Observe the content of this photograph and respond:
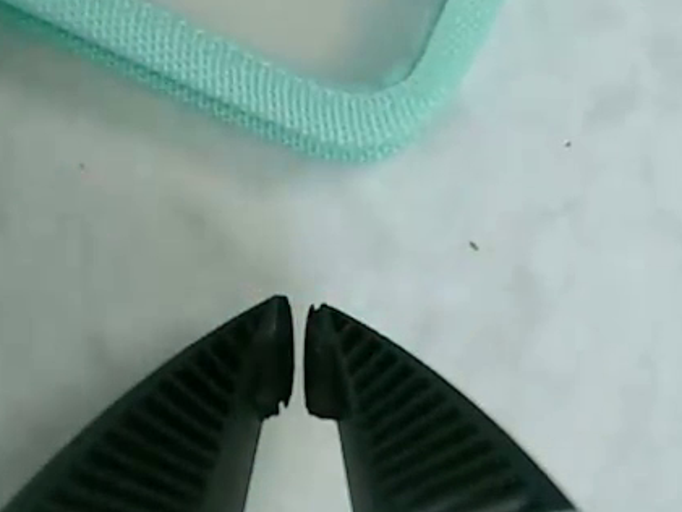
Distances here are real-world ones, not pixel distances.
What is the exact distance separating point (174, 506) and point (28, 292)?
0.258ft

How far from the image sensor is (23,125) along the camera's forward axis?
0.156 meters

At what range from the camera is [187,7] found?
0.535ft

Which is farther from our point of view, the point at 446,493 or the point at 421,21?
the point at 421,21

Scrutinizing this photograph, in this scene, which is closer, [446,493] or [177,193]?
[446,493]

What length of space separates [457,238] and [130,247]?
0.240ft

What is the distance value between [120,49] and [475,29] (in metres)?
0.076

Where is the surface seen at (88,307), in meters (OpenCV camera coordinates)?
(-0.053, 0.011, 0.155)

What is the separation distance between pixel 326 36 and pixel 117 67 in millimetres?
47

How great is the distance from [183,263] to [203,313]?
0.012 meters

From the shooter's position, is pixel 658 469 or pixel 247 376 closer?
pixel 247 376

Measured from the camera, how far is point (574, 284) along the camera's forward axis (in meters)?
0.173

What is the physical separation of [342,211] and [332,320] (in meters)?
0.038

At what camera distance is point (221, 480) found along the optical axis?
0.102m

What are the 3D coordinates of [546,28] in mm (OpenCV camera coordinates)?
(50, -56, 177)

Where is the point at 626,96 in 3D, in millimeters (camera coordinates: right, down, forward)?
(71, -39, 179)

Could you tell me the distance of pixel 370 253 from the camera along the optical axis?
0.166 metres

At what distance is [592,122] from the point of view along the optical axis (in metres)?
0.177

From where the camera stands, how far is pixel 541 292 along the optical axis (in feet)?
0.564

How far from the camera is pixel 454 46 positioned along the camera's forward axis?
0.160m

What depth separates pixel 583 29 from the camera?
0.585 feet
